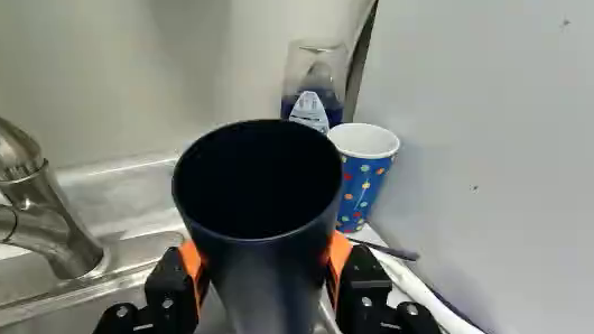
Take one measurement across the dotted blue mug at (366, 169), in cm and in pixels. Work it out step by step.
True size: about 12.0 cm
Edge pixels: (362, 123), (370, 210)
Apparent size = sqrt((370 - 362)^2 + (210 - 123)^2) = 87 px
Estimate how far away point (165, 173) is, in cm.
40.8
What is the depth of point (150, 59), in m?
0.333
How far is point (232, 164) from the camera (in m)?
0.131
